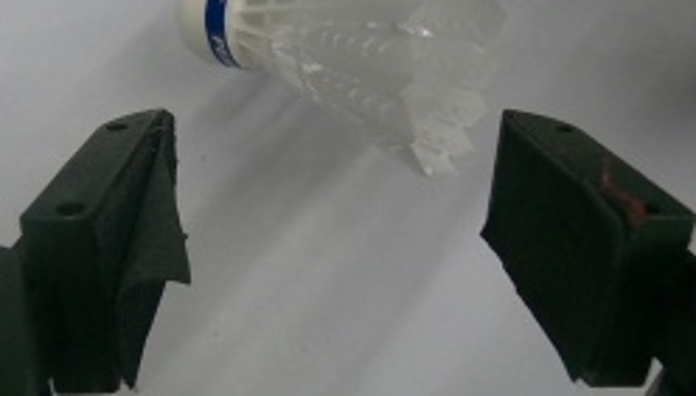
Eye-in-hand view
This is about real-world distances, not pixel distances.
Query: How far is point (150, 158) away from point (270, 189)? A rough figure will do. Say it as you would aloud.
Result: Ten centimetres
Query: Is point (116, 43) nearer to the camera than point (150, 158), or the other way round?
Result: Point (150, 158)
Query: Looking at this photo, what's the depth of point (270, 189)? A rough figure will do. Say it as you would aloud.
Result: Nineteen centimetres
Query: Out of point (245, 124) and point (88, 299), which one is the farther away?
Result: Point (245, 124)
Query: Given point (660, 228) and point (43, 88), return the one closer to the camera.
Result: Point (660, 228)
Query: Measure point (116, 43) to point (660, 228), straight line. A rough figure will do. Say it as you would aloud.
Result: Seventeen centimetres
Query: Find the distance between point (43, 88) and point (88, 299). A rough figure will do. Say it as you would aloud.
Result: Thirteen centimetres
